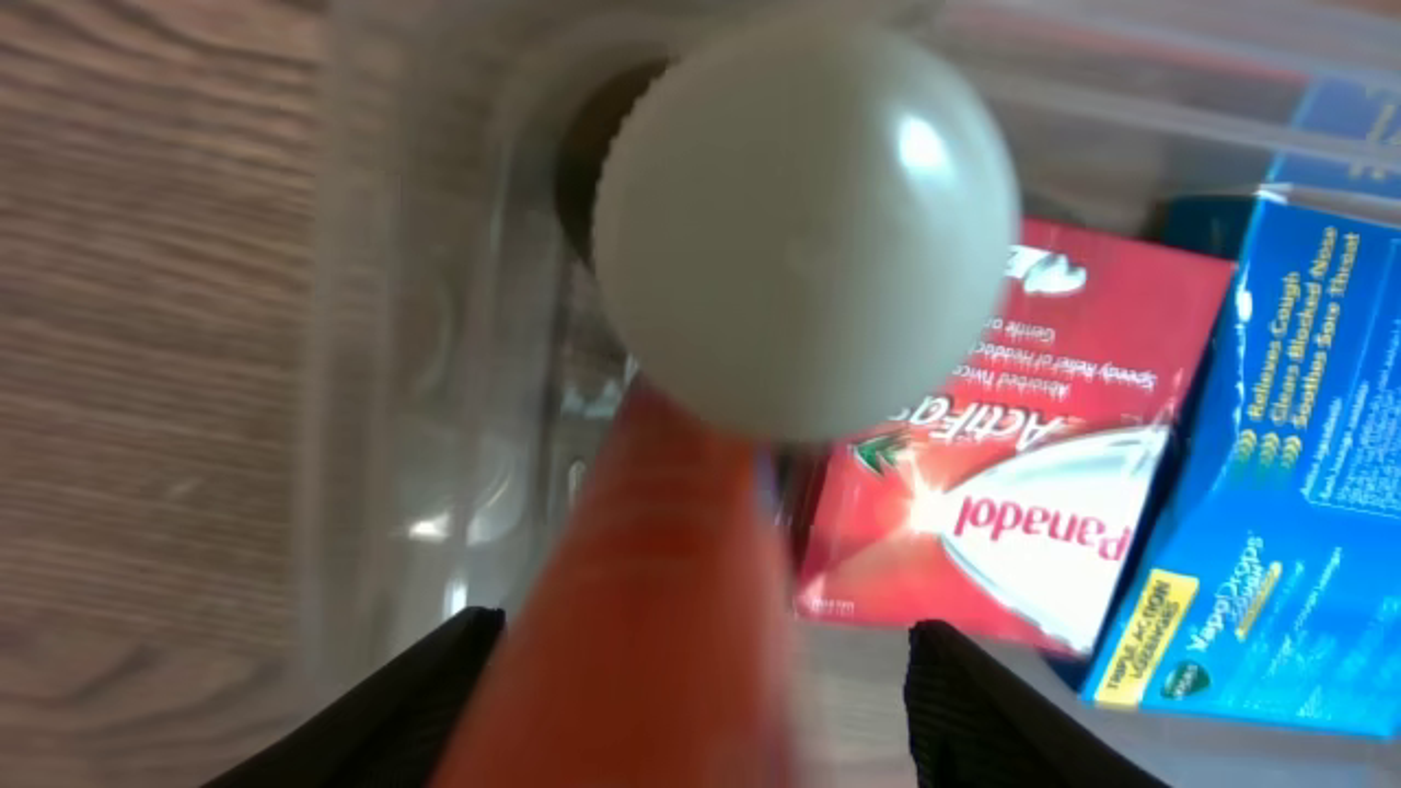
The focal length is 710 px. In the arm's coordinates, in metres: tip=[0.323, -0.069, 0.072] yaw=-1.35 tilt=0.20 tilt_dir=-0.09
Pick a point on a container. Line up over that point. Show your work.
Container: pixel (417, 329)
Spot straight below the gripper: (680, 445)
Offset right in the picture ≈ -0.061 m
Offset up in the picture ≈ 0.028 m
Picture right, in the arm's axes = (cos(yaw), sin(yaw)) = (cos(-1.35), sin(-1.35)) = (0.219, -0.976)
Picture up, in the arm's axes = (-sin(yaw), cos(yaw)) = (0.976, 0.219)
Move = offset right * picture right + offset up * picture up = -0.061 * (0.219, -0.976) + 0.028 * (0.976, 0.219) = (0.014, 0.066) m
Target = tip + move = (0.323, -0.069) + (0.014, 0.066) = (0.337, -0.003) m
Distance to move = sqrt(0.014^2 + 0.066^2) = 0.067 m
Lined up to begin with (within 0.02 m)? 0.067 >= 0.02, so no
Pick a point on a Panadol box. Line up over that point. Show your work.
Panadol box: pixel (986, 504)
Spot straight below the gripper: (680, 445)
Offset right in the picture ≈ 0.060 m
Offset up in the picture ≈ -0.001 m
Picture right, in the arm's axes = (cos(yaw), sin(yaw)) = (cos(-1.35), sin(-1.35)) = (0.219, -0.976)
Picture up, in the arm's axes = (-sin(yaw), cos(yaw)) = (0.976, 0.219)
Move = offset right * picture right + offset up * picture up = 0.060 * (0.219, -0.976) + (-0.001) * (0.976, 0.219) = (0.012, -0.059) m
Target = tip + move = (0.323, -0.069) + (0.012, -0.059) = (0.335, -0.128) m
Distance to move = sqrt(0.012^2 + (-0.059)^2) = 0.060 m
Lined up to begin with (within 0.02 m)? 0.060 >= 0.02, so no
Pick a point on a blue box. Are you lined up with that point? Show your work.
Blue box: pixel (1270, 482)
Spot straight below the gripper: (680, 445)
Offset right in the picture ≈ 0.118 m
Offset up in the picture ≈ 0.004 m
Picture right, in the arm's axes = (cos(yaw), sin(yaw)) = (cos(-1.35), sin(-1.35)) = (0.219, -0.976)
Picture up, in the arm's axes = (-sin(yaw), cos(yaw)) = (0.976, 0.219)
Move = offset right * picture right + offset up * picture up = 0.118 * (0.219, -0.976) + 0.004 * (0.976, 0.219) = (0.030, -0.114) m
Target = tip + move = (0.323, -0.069) + (0.030, -0.114) = (0.353, -0.183) m
Distance to move = sqrt(0.030^2 + (-0.114)^2) = 0.118 m
Lined up (within 0.02 m)? 0.118 >= 0.02, so no
